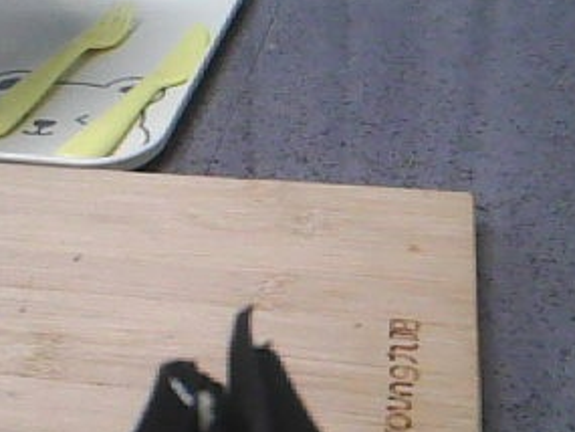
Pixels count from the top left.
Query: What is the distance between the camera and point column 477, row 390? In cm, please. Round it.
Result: 32 centimetres
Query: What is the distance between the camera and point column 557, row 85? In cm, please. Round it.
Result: 53 centimetres
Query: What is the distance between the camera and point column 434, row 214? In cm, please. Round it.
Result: 40 centimetres
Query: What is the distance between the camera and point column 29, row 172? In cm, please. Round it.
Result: 43 centimetres
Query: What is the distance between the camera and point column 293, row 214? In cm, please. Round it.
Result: 40 centimetres
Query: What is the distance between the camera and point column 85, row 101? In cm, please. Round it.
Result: 51 centimetres
